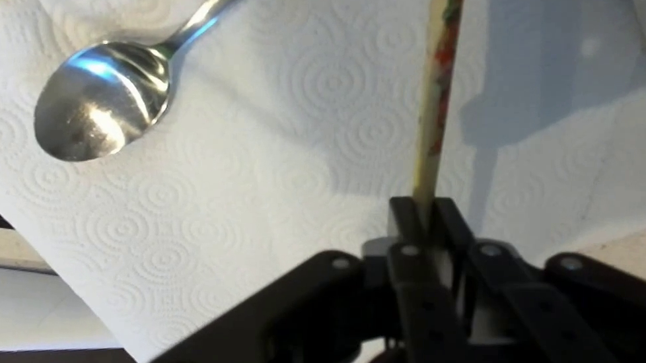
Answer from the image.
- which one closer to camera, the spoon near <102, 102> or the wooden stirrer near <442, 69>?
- It looks like the wooden stirrer is nearer.
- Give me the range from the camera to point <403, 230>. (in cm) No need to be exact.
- 14cm, roughly.
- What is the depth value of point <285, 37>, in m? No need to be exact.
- 0.18m.
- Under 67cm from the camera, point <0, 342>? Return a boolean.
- True
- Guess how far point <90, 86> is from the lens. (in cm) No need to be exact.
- The depth is 18cm.
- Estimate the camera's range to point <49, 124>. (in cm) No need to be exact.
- It's 19cm away.
